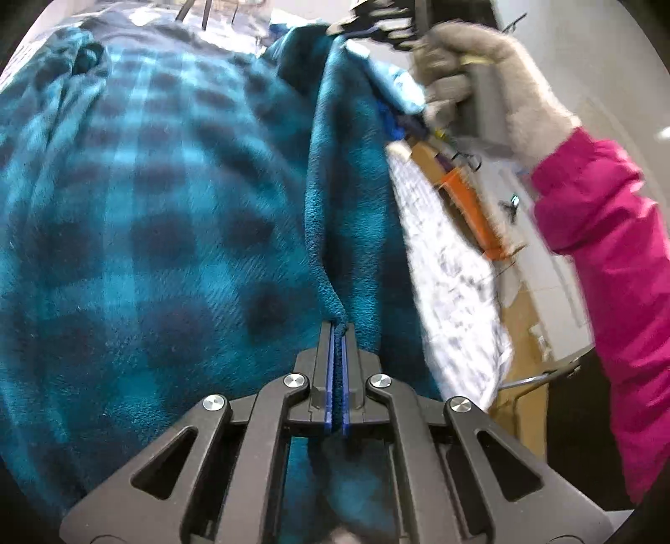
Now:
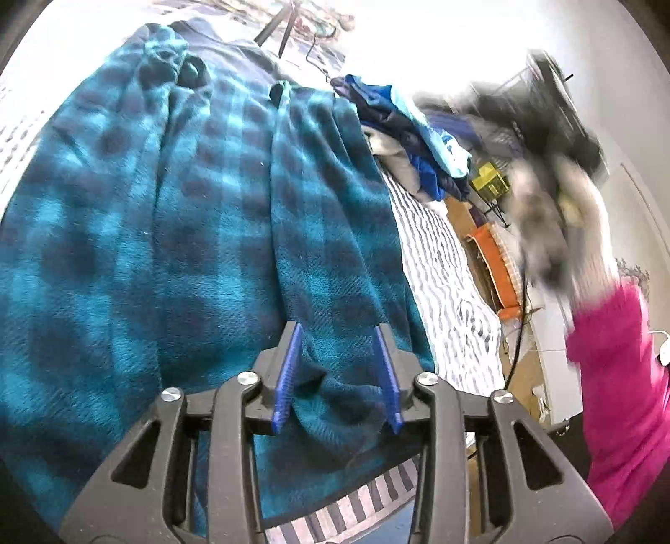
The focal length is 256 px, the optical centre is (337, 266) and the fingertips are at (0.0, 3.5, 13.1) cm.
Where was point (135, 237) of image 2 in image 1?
[5, 254]
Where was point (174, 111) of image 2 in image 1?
[64, 101]
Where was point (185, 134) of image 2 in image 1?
[66, 119]
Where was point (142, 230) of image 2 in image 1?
[10, 243]
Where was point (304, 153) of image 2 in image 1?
[208, 106]
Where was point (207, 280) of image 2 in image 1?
[91, 285]
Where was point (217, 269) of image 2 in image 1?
[102, 267]
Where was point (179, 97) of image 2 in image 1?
[71, 85]
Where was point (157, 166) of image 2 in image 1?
[38, 164]
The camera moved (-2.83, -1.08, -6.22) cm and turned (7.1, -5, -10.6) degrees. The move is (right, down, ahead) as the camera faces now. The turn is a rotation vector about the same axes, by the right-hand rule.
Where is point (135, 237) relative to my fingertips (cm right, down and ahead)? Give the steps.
In image 1: (5, 254)
Lens distortion: too large to triangulate
Depth ≈ 11.4 cm
Right of the camera ≈ -11.7 cm
Down from the camera ≈ -1.6 cm
From the fingertips = (right, down, depth) - fingertips = (-11.7, -1.6, 11.4) - (0.0, 3.5, 13.1) = (-11.7, -5.1, -1.7) cm
If I closed now, would that point be between the fingertips? no
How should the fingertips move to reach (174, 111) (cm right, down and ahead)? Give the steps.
In image 1: (64, 101)
Lens distortion: too large to triangulate
Depth ≈ 16.9 cm
Right of the camera ≈ -15.0 cm
Down from the camera ≈ -14.2 cm
From the fingertips = (right, down, depth) - fingertips = (-15.0, -14.2, 16.9) - (0.0, 3.5, 13.1) = (-15.0, -17.7, 3.8) cm
If I closed now, would that point be between the fingertips? no
